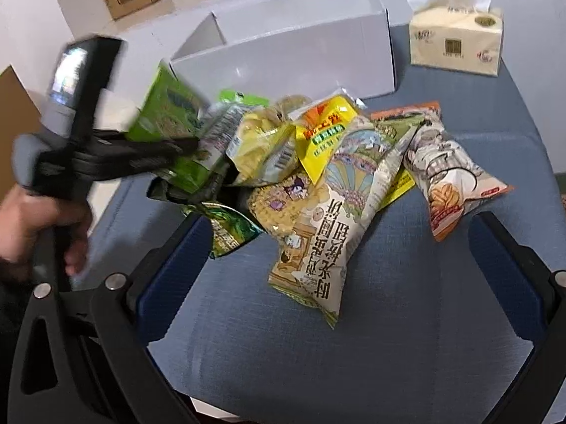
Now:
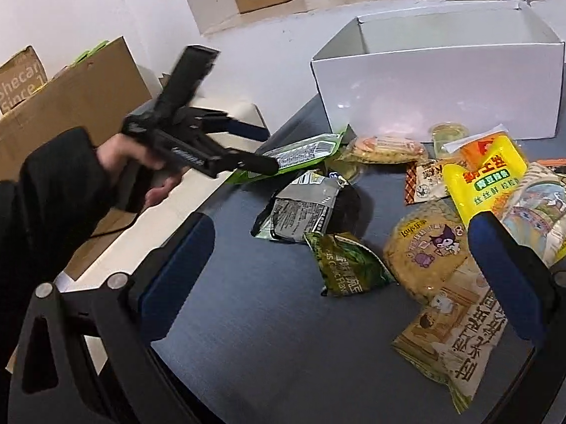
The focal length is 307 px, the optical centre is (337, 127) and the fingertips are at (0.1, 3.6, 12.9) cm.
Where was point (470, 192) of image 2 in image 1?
[309, 147]
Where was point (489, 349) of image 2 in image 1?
[338, 270]
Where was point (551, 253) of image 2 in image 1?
[379, 186]
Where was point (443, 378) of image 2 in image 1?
[313, 302]
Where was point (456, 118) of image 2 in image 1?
[299, 90]
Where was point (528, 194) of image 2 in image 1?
[346, 141]
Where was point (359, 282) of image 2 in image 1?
[233, 238]
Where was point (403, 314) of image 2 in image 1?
[275, 256]
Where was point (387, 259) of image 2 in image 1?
[251, 209]
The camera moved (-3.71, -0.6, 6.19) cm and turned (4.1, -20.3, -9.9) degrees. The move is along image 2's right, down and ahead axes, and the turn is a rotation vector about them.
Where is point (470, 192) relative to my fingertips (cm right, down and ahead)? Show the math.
Match in image 1: (309, 147)
Lens distortion: too large to triangulate
Estimated depth ≈ 23.3 cm
Right of the camera ≈ 10.9 cm
Down from the camera ≈ 5.4 cm
Offset = (right, down, depth) - fingertips = (10.9, 5.4, 23.3) - (0.1, 3.6, 12.9) = (10.8, 1.8, 10.4) cm
Is that point where the fingertips would close? no
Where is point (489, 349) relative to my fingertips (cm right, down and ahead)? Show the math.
Match in image 1: (338, 270)
Lens distortion: too large to triangulate
Estimated depth ≈ 12.7 cm
Right of the camera ≈ 8.9 cm
Down from the camera ≈ 13.0 cm
Offset = (right, down, depth) - fingertips = (8.9, 13.0, 12.7) - (0.1, 3.6, 12.9) = (8.8, 9.4, -0.2) cm
Is that point where the fingertips would close? no
